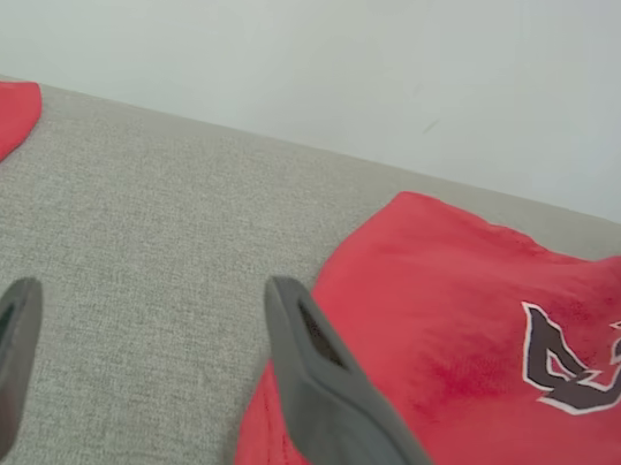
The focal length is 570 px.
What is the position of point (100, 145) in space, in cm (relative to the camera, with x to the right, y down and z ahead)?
(-12.3, -5.3, 32.2)

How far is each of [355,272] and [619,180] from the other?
0.569m

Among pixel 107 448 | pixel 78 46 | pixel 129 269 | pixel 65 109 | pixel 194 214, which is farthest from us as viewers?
pixel 78 46

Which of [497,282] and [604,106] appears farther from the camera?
[604,106]

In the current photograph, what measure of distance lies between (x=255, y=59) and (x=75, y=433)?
0.480m

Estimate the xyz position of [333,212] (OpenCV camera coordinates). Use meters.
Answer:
(0.012, -0.012, 0.345)

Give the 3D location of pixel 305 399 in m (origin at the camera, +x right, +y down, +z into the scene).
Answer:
(-0.001, 0.024, 0.083)

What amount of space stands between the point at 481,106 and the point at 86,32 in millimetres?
414

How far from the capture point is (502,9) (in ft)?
2.012

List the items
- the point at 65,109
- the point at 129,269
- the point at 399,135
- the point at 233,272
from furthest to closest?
the point at 399,135
the point at 65,109
the point at 233,272
the point at 129,269

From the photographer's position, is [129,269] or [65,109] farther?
[65,109]

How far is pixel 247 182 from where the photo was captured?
341 mm

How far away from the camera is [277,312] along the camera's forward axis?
3.91 inches

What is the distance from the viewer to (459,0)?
599mm

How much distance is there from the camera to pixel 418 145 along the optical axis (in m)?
0.667

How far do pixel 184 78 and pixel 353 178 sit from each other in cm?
25.4

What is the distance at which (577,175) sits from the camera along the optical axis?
723 millimetres

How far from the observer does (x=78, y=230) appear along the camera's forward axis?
0.241 m

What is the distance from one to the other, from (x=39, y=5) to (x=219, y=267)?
0.410 meters

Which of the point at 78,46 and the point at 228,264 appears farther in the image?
the point at 78,46

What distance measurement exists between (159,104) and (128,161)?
0.289m

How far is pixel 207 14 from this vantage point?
55.0 centimetres

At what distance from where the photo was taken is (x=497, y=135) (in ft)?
2.226
